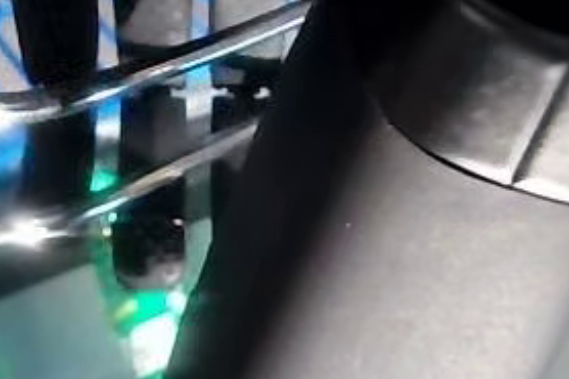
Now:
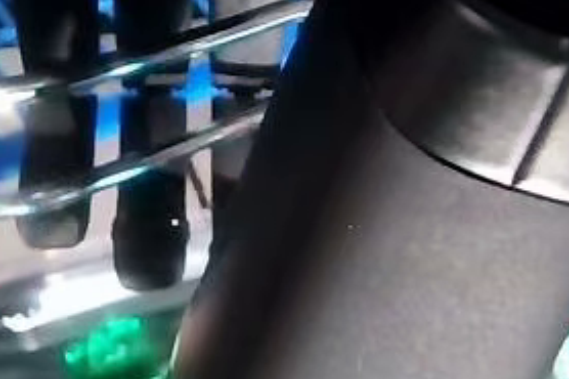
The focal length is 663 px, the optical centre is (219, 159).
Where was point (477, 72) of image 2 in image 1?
on the gripper
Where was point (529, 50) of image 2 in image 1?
on the gripper
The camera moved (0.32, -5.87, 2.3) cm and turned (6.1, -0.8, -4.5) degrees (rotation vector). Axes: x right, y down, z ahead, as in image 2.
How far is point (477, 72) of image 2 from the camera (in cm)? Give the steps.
Same point in image 1: it moves with the camera, so can't triangulate
Depth ≈ 7.6 cm
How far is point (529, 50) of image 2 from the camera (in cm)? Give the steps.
Same point in image 1: it moves with the camera, so can't triangulate
Depth ≈ 7.5 cm
